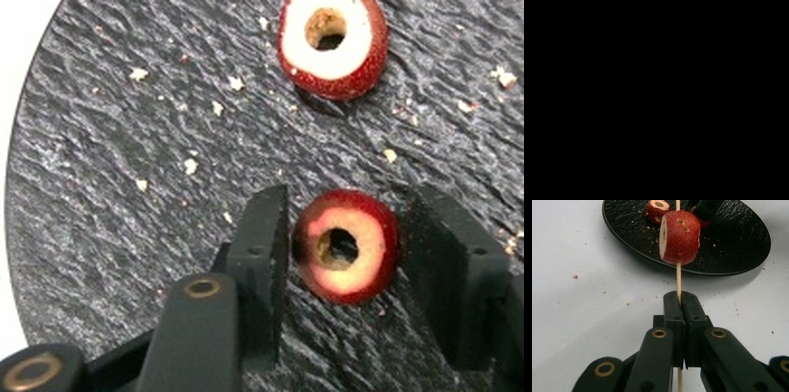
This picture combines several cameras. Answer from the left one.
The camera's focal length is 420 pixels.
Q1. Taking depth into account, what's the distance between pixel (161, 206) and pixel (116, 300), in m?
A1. Roughly 0.032 m.

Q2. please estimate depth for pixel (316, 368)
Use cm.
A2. Roughly 11.9 cm.

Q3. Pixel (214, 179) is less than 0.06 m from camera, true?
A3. No.

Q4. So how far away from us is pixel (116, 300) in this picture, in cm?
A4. Roughly 13.7 cm.

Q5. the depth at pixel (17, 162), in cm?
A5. Roughly 14.1 cm.

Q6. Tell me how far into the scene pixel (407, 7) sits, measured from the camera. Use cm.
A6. Roughly 11.1 cm.

